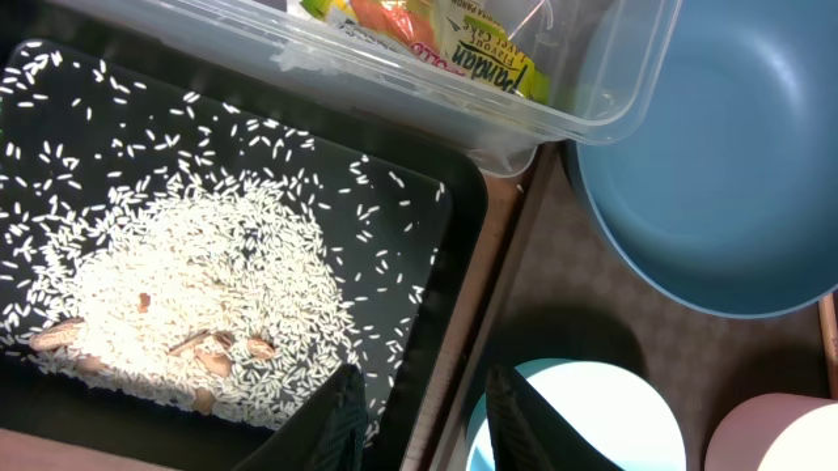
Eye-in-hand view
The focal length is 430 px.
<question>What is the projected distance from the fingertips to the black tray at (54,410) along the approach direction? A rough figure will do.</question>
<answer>8 centimeters</answer>
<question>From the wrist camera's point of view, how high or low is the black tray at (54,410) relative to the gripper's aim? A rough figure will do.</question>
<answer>10 centimeters down</answer>
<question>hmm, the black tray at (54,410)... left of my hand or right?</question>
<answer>Left</answer>
